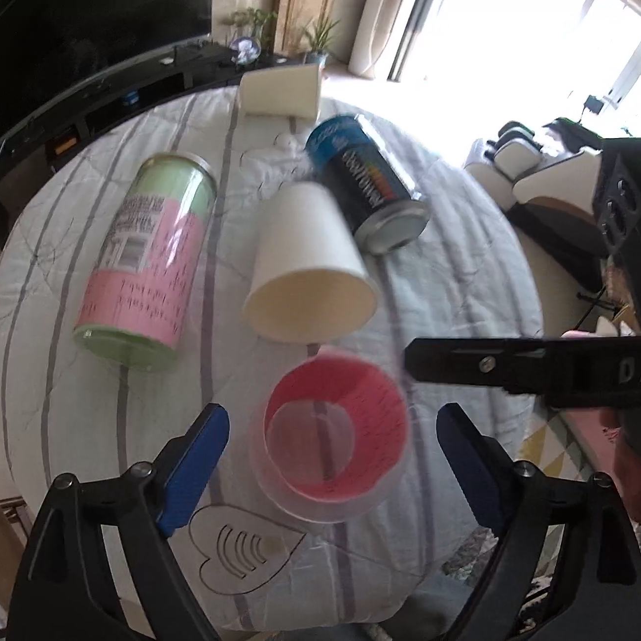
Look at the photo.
So how long's the white paper cup at (x=313, y=290)?
Options: 3.8 inches | 1.9 inches
3.8 inches
Could you tell me how far apart the white paper cup at (x=313, y=290) and the blue can at (x=385, y=210) really are?
Options: 3.2 inches | 1.2 inches | 1.9 inches
3.2 inches
Which of the white paper cup at (x=313, y=290) and the blue can at (x=385, y=210) is at the greater distance from the camera?
Options: the blue can | the white paper cup
the blue can
